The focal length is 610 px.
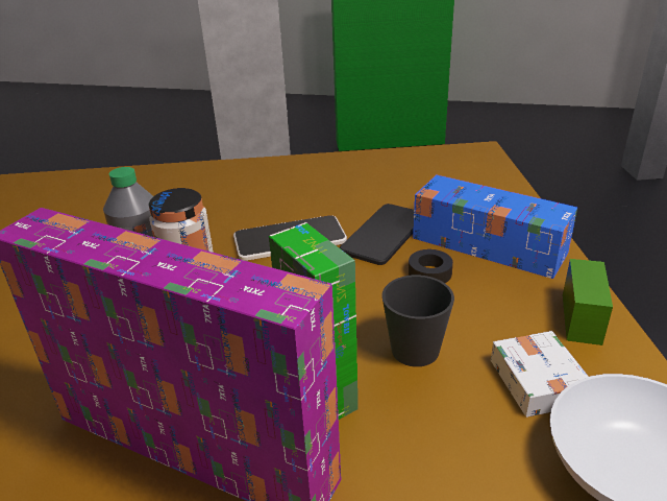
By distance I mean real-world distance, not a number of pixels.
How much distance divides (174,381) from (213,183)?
0.609 metres

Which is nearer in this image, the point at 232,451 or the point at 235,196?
the point at 232,451

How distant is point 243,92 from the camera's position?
2491 mm

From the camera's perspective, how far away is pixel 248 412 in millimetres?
455

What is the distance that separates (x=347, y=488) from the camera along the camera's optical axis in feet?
1.748

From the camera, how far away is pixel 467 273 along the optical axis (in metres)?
0.794

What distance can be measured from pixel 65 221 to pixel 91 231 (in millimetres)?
32

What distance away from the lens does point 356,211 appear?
0.943m

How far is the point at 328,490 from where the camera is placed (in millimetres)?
514

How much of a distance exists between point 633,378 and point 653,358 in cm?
10.2

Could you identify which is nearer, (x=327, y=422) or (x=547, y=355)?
(x=327, y=422)

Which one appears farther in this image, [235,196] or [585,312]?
[235,196]

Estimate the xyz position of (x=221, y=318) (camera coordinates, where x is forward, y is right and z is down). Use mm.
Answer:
(412, -75, 46)

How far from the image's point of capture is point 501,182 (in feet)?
3.303

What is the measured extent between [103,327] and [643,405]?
48.7 cm

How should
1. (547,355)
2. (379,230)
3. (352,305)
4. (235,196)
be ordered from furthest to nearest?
1. (235,196)
2. (379,230)
3. (547,355)
4. (352,305)

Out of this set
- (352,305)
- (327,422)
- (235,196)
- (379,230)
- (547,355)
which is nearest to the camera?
(327,422)

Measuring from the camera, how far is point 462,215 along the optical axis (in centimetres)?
80.6

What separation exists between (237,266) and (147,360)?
113 millimetres

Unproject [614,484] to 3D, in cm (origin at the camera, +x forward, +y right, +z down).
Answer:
(52.2, 23.9, 19.9)

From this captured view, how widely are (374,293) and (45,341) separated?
0.380m

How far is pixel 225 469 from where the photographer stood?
0.513 metres

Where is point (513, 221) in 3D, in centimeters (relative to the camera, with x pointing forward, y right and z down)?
(76.9, 22.6, -3.6)
